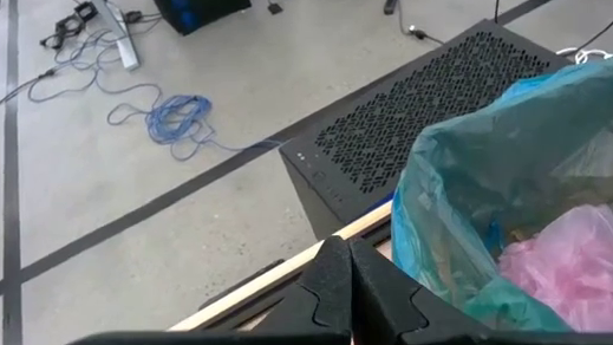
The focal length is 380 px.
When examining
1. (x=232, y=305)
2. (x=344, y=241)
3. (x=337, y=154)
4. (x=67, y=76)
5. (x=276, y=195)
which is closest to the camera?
(x=344, y=241)

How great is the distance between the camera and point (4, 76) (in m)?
2.417

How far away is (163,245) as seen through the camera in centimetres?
142.7

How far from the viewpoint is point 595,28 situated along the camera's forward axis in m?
1.635

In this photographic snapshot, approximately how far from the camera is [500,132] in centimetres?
22.6

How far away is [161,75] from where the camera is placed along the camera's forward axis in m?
2.056

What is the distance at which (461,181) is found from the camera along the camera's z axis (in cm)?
24.4

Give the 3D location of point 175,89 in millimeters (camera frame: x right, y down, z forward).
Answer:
(-659, -417, 1962)

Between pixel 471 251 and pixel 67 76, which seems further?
pixel 67 76

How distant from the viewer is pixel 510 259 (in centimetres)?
26.2

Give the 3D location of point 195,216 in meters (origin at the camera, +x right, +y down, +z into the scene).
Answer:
(-0.424, 0.171, 1.469)

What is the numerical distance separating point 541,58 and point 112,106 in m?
1.904

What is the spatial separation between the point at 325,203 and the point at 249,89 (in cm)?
124.8

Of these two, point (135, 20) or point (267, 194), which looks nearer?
point (267, 194)

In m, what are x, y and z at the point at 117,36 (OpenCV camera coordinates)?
(-1.079, -0.778, 2.242)

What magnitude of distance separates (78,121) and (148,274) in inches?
41.80

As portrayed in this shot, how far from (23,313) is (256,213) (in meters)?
0.933

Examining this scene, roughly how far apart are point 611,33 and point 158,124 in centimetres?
201.7

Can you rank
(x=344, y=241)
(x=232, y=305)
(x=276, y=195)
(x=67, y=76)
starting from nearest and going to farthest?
(x=344, y=241) → (x=232, y=305) → (x=276, y=195) → (x=67, y=76)

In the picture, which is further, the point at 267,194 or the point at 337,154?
the point at 267,194

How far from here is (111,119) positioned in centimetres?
192.7

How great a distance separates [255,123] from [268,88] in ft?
0.721

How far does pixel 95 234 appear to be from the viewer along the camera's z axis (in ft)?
5.013
